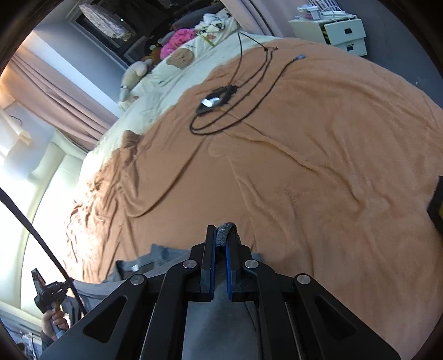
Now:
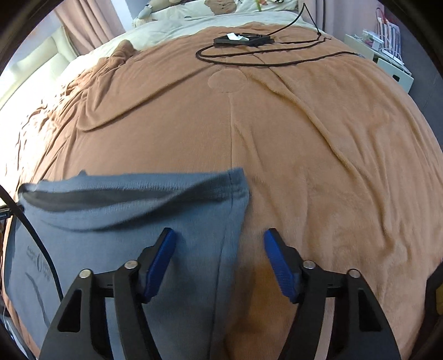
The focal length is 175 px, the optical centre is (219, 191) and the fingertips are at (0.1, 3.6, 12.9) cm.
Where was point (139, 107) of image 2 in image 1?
[172, 187]
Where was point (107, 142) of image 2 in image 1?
[161, 220]
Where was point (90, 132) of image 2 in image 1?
[142, 216]
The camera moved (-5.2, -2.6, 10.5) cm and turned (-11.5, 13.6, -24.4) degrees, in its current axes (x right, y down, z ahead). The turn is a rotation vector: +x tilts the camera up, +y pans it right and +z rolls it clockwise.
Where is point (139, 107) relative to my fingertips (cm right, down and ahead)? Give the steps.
In image 1: (172, 187)
Lens distortion: too large to triangulate
Depth by eye: about 20.5 cm
Right of the camera: about -11.2 cm
Down from the camera: about -11.7 cm
Offset = (right, down, depth) - fingertips = (-11.2, -11.7, 20.5) - (0.1, 3.6, 12.9) = (-11.3, -15.3, 7.6) cm
Is that point where the fingertips would close? no
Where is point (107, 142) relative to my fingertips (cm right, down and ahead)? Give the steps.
In image 1: (161, 220)
Lens distortion: too large to triangulate
Depth by eye: about 19.3 cm
Right of the camera: about -15.0 cm
Down from the camera: about -6.6 cm
Offset = (right, down, depth) - fingertips = (-15.0, -6.6, 19.3) - (0.1, 3.6, 12.9) = (-15.1, -10.2, 6.4) cm
Is that point where the fingertips would close? no
